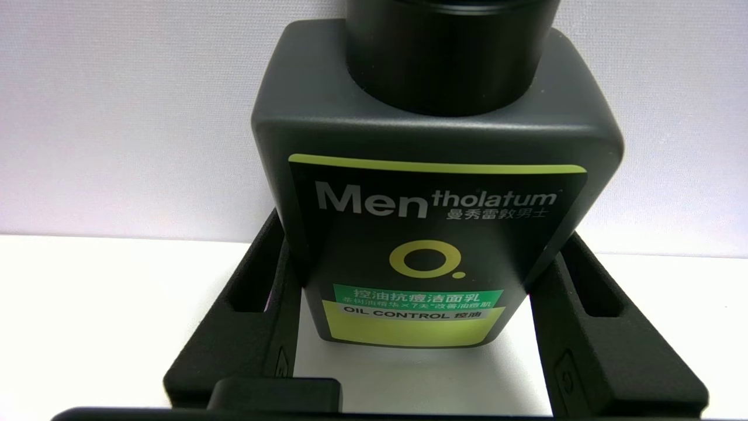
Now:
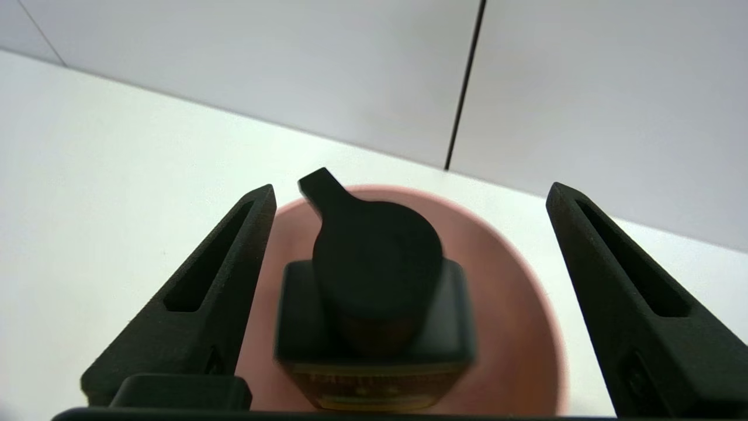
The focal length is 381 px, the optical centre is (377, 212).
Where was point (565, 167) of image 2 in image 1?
[76, 178]
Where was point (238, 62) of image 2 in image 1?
out of view
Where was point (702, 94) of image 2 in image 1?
out of view
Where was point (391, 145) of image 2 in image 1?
out of view
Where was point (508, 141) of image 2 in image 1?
out of view
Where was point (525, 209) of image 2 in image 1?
[77, 260]
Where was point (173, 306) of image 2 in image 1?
on the gripper
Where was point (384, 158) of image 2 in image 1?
out of view
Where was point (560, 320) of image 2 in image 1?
out of view
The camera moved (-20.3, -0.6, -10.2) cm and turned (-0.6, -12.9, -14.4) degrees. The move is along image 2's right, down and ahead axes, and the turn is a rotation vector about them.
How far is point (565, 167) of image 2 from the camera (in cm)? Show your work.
In image 1: (76, 178)
Lens distortion: small
Without the rotation = (76, 178) rotated by (0.6, 12.9, 14.4) degrees = (210, 124)
Shift in x = 210 - 565 = -355 px
Pixels from centre = 210 - 377 = -167 px
Depth = (focal length × move right - pixels from centre × move ahead) / shift = (381 × (-20.3) - (-167) × (-10.2)) / (-355) = (-7734.3 - 1703.4) / (-355) = -9437.7 / (-355) = 26.6 cm
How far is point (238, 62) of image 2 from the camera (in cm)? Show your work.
In image 1: out of view, so can't triangulate
Estimated depth ≈ 30.4 cm
